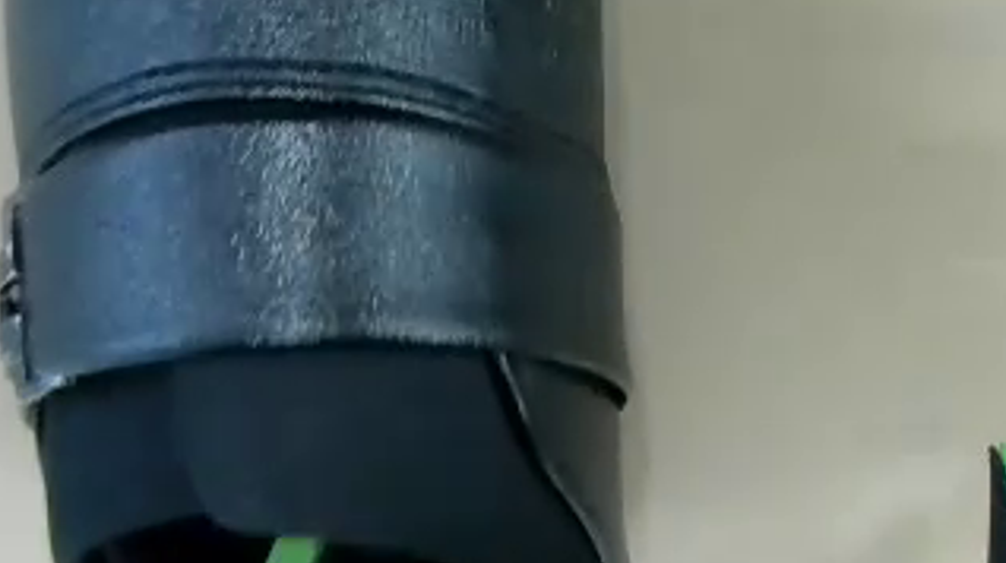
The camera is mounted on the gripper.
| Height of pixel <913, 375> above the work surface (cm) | 0.0 |
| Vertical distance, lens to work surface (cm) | 17.8 |
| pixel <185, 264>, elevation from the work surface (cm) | 8.5 |
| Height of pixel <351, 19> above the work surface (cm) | 6.9 |
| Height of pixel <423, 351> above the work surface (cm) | 8.6 |
